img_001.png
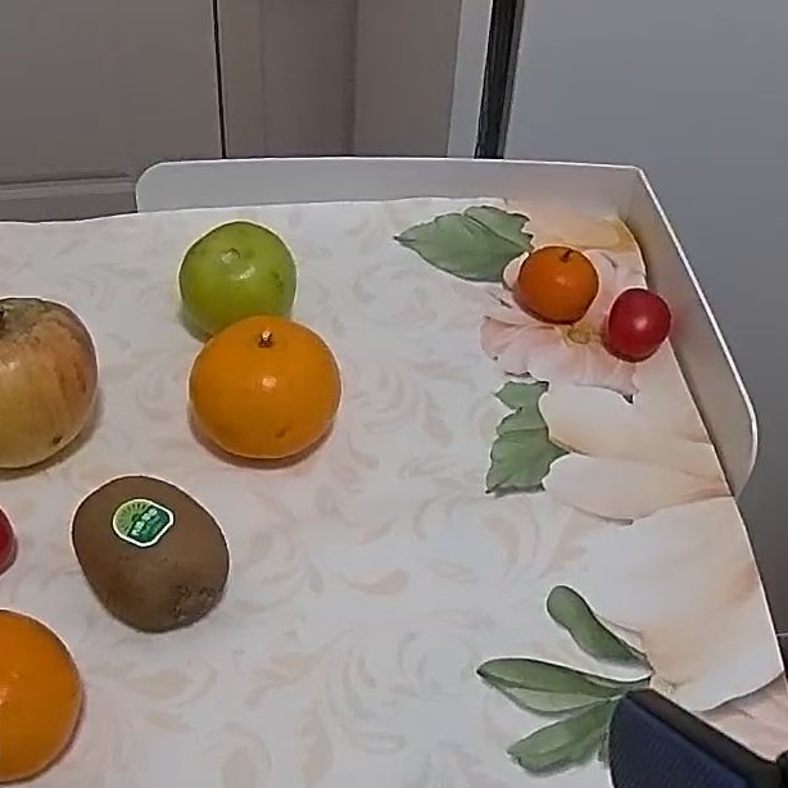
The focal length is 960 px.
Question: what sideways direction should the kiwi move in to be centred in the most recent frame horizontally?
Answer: right

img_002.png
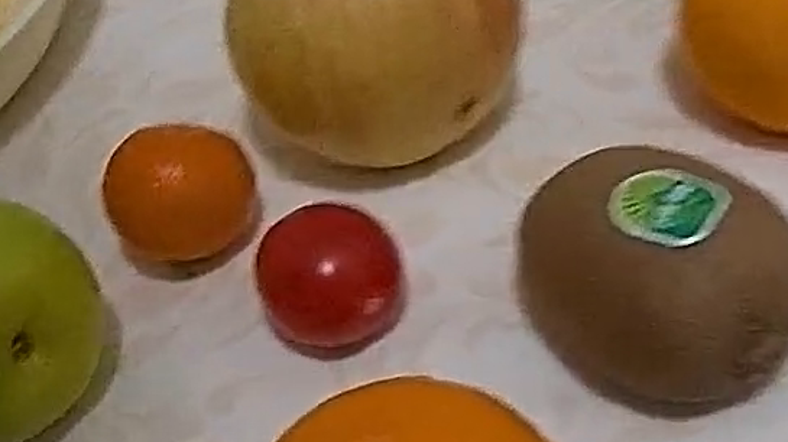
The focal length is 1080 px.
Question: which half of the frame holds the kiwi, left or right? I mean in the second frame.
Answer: right

